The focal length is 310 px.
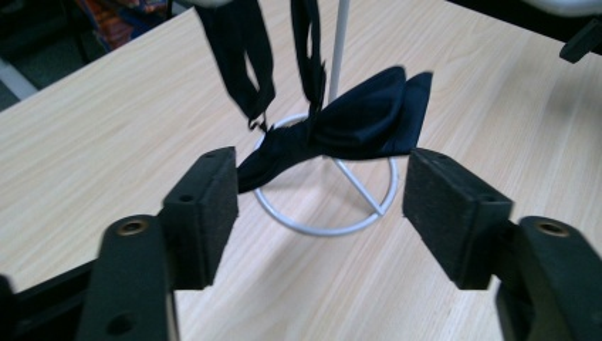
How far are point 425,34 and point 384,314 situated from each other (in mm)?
374

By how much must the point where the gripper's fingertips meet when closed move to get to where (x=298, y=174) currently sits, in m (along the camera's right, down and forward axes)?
(-0.012, 0.001, 0.179)

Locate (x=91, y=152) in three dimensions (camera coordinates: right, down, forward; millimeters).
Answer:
(-203, -18, 296)

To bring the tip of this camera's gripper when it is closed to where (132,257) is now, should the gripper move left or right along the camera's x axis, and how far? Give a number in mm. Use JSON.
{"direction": "left", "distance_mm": 44}

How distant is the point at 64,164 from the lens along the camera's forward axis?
289 millimetres

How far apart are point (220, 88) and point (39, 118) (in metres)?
0.19

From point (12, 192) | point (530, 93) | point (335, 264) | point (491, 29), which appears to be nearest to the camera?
point (335, 264)

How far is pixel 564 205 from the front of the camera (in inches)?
11.07

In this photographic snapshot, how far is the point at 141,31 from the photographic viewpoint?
84.6 centimetres

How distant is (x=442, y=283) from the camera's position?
0.24m

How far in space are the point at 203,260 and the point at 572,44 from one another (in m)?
0.42

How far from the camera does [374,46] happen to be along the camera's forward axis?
1.335 feet

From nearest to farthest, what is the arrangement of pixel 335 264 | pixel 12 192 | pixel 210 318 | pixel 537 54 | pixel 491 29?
1. pixel 210 318
2. pixel 335 264
3. pixel 12 192
4. pixel 537 54
5. pixel 491 29

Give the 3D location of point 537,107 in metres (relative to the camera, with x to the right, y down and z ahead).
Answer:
(0.273, -0.073, 0.353)

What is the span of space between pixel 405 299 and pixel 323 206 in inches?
3.82

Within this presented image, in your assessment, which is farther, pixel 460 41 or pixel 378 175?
pixel 460 41

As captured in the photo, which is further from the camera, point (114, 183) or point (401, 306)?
point (114, 183)

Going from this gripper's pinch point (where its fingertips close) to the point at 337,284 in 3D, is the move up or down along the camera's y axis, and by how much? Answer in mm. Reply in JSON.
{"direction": "down", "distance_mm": 85}

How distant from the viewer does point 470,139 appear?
322 millimetres

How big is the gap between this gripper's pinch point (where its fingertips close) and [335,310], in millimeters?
153

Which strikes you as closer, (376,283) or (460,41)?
(376,283)

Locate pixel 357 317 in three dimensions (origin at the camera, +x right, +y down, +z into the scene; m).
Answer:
(0.041, 0.106, 0.223)

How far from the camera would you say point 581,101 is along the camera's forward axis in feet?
1.18

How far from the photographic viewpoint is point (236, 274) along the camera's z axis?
0.24 m

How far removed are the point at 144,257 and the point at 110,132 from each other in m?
0.30

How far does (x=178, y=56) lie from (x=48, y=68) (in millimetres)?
1226

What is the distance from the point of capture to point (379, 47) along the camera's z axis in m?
0.41
